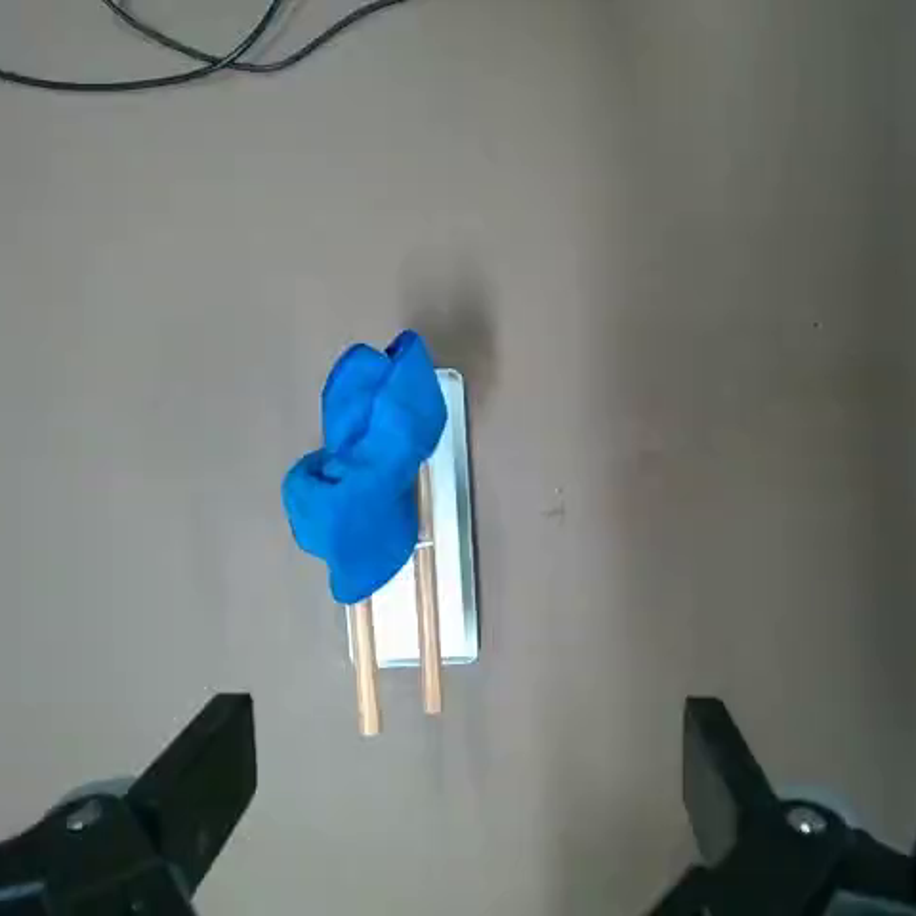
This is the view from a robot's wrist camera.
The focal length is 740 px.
**Question:** Figure out the three-component gripper-frame offset to the blue rag. Roughly is fine.
**Answer:** 0.09 meters left, 0.00 meters up, 0.28 meters forward.

